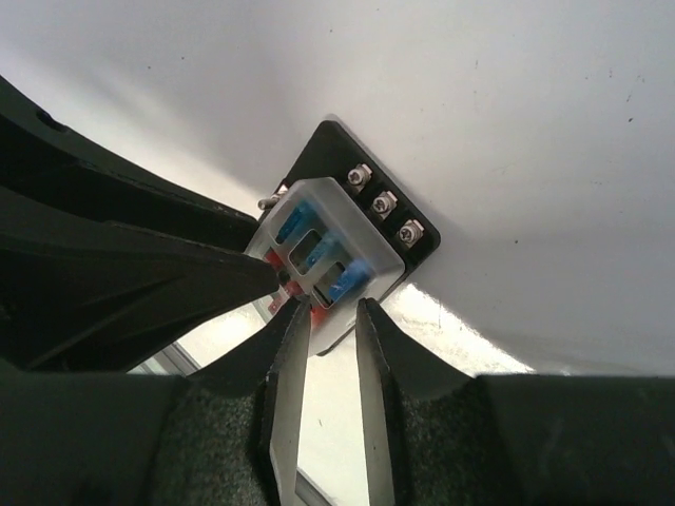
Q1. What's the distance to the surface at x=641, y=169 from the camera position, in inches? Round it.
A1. It's roughly 5 in from the lens.

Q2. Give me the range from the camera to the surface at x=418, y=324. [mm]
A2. That's 166 mm.

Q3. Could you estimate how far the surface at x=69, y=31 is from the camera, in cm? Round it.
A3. It's roughly 29 cm from the lens.

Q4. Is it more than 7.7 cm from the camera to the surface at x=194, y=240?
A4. Yes

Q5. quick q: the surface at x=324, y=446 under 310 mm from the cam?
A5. Yes

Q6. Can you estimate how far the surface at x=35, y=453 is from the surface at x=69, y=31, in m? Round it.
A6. ~0.36 m

